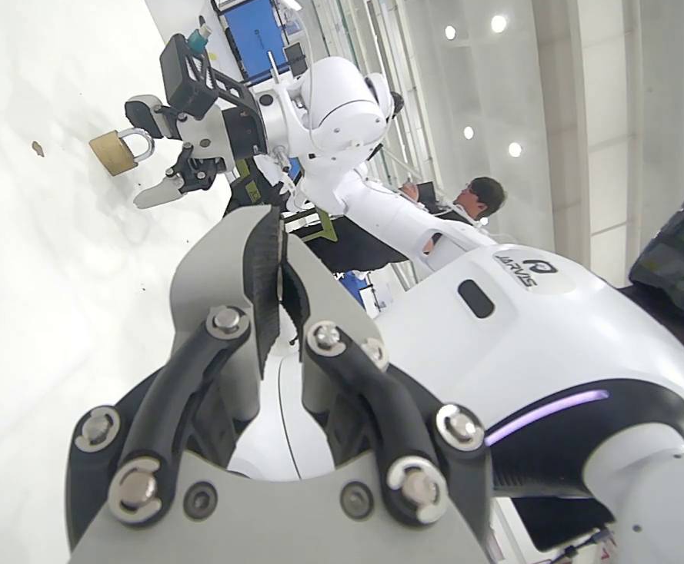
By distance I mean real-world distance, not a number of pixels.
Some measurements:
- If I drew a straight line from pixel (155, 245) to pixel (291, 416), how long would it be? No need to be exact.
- 0.27 m
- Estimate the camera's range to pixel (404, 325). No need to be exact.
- 0.49 m
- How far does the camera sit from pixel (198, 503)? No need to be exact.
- 0.06 m
